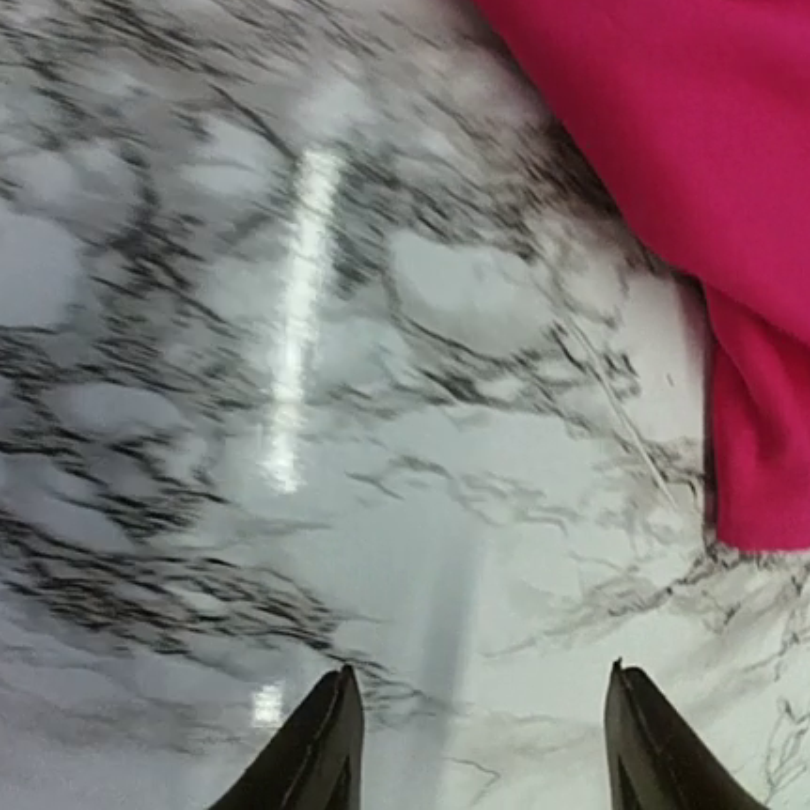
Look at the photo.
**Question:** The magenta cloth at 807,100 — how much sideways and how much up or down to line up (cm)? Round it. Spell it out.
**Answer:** Right: ten centimetres, up: nine centimetres.

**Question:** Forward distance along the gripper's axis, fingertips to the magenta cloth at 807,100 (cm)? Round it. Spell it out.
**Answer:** Thirteen centimetres.

